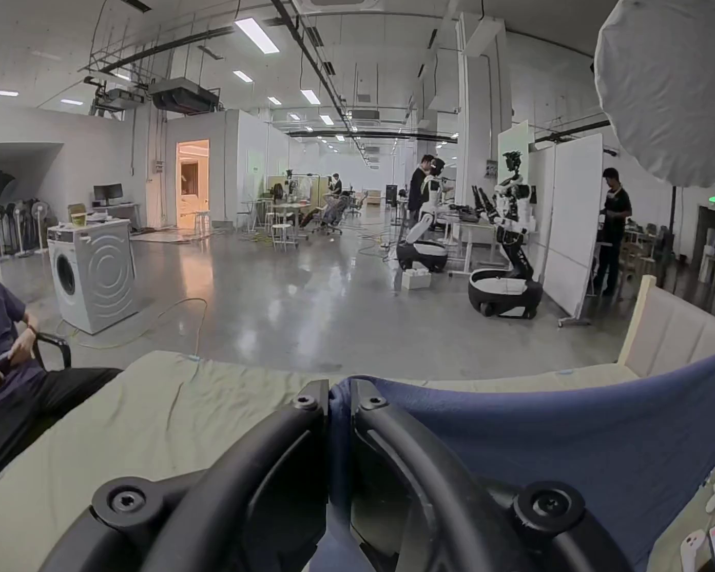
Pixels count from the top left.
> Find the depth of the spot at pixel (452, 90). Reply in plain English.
The spot at pixel (452, 90) is at a depth of 18.6 ft.
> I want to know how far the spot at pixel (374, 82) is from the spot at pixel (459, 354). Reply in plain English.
The distance separating the spot at pixel (374, 82) and the spot at pixel (459, 354) is roughly 24.2 ft.
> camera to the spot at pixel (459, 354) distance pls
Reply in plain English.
Seen from the camera, the spot at pixel (459, 354) lies at a depth of 6.7 ft.
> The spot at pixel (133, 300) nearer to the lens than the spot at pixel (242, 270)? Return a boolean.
true
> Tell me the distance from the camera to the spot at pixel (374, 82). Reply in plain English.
The scene depth at the spot at pixel (374, 82) is 21.4 ft.
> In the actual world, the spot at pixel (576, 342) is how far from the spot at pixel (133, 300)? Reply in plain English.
Straight-line distance, the spot at pixel (576, 342) to the spot at pixel (133, 300): 12.8 ft.
